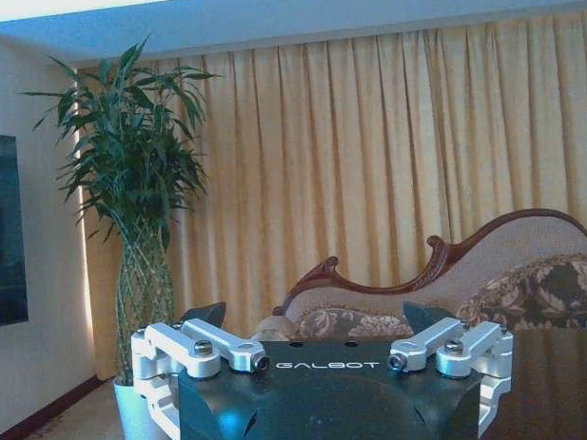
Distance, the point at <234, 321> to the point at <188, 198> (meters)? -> 0.94 m.
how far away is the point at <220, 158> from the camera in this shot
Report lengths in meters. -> 2.67 m.
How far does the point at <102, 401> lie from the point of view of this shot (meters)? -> 2.46 m.
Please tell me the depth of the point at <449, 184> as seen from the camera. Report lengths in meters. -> 2.51 m.
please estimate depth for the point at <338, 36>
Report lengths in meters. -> 2.54 m.
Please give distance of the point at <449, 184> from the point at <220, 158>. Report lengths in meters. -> 1.59 m.
